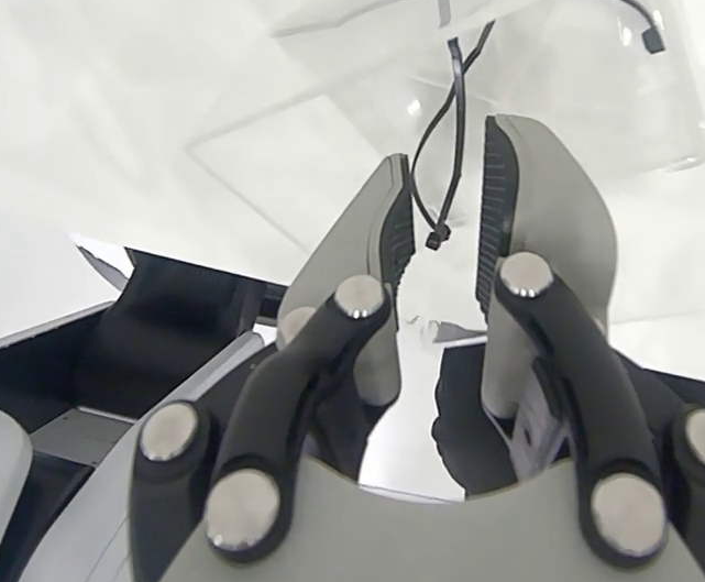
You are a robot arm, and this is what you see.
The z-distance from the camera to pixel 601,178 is 14cm.
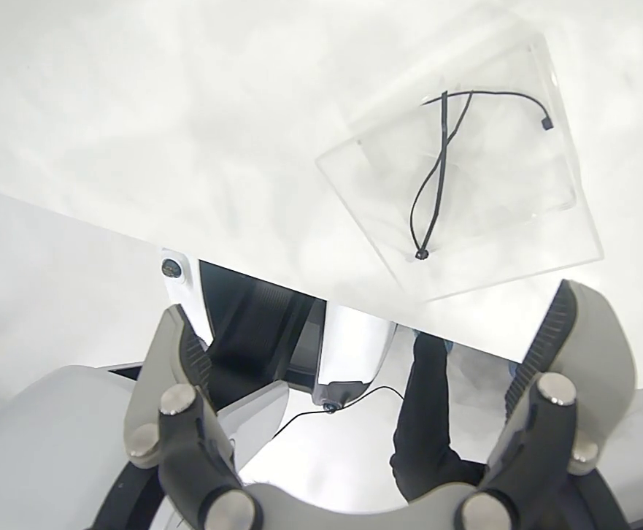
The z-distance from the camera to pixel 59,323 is 190cm.
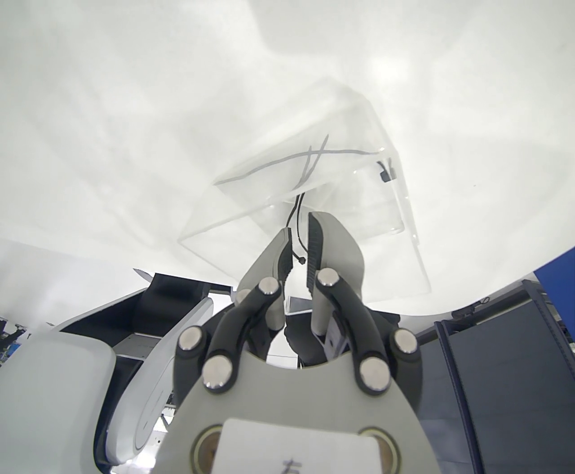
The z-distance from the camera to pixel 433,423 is 165cm.
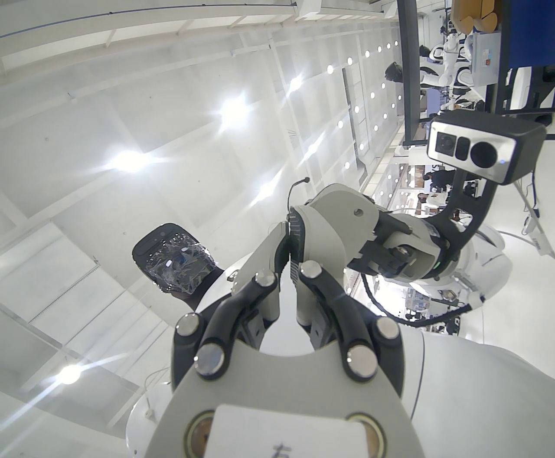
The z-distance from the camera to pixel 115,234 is 288cm.
